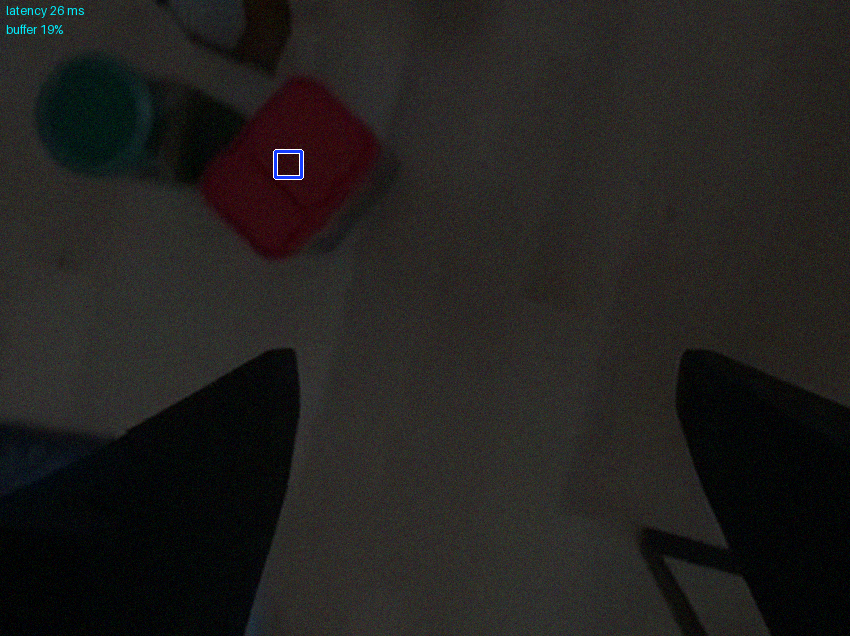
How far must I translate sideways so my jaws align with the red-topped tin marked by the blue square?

Left by 6.2 centimeters

